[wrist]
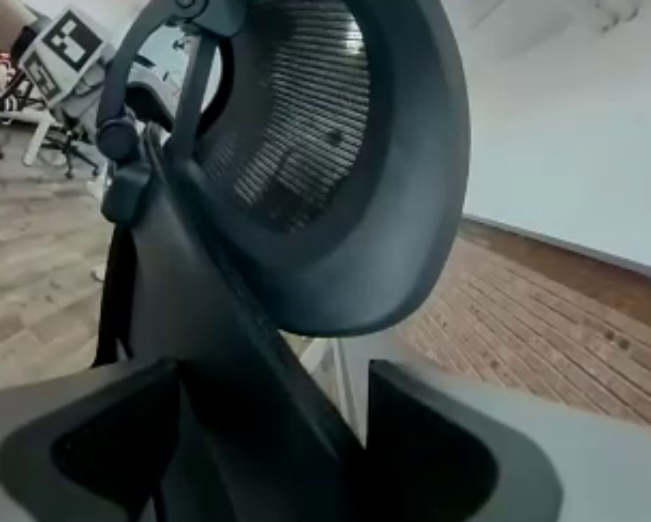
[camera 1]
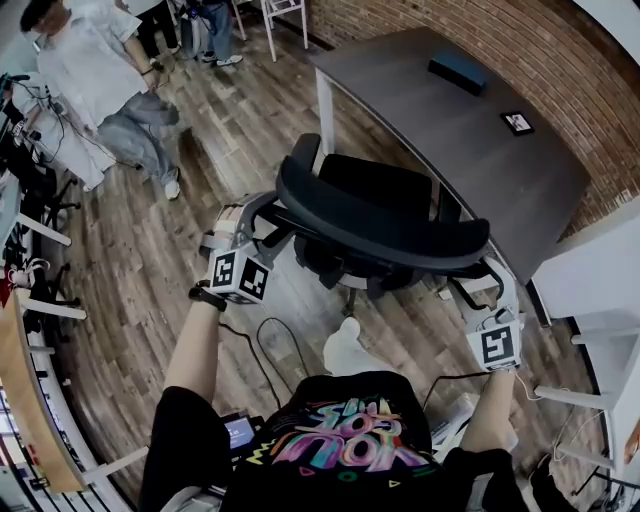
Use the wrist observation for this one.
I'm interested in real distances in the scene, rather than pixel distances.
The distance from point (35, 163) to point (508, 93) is 11.7 ft.
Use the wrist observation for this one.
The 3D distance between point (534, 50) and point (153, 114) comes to 9.2 ft.
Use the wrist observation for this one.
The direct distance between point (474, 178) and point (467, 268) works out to 2.2 ft.
